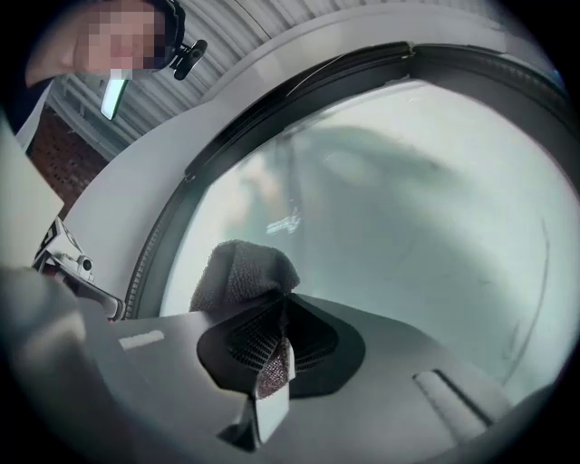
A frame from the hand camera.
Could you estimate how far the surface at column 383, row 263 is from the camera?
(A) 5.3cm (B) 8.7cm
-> B
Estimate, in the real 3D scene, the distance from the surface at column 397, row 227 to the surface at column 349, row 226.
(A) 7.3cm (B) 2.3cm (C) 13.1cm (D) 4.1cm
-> D
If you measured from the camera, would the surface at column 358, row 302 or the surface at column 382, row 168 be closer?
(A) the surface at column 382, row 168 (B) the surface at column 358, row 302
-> B
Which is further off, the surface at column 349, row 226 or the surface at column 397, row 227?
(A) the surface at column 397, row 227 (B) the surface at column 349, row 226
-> B
